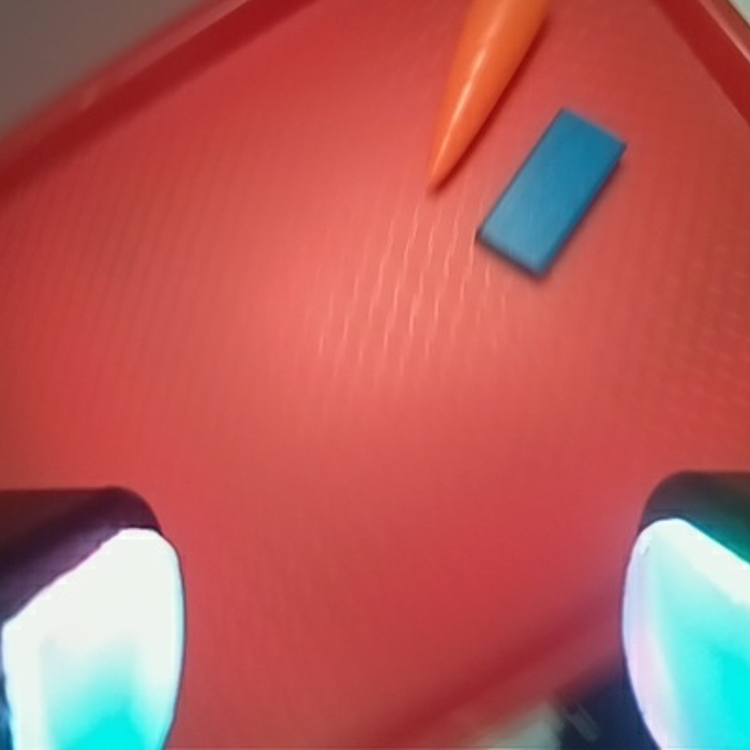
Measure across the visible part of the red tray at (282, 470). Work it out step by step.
Real span ≈ 30.9 cm
Opposite edges: (166, 29), (593, 668)
Span in pixels = √((593 - 166)² + (668 - 29)²) = 769 px
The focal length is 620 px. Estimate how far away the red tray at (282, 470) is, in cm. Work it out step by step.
Distance from the camera = focal length · real span / span in pixels = 620 · 30.9 / 769 = 24.9 cm
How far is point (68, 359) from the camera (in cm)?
26.3
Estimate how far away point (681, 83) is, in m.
0.25
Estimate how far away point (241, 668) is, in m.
0.24
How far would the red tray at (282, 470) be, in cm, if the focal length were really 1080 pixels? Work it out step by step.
Distance from the camera = focal length · real span / span in pixels = 1080 · 30.9 / 769 = 43.4 cm
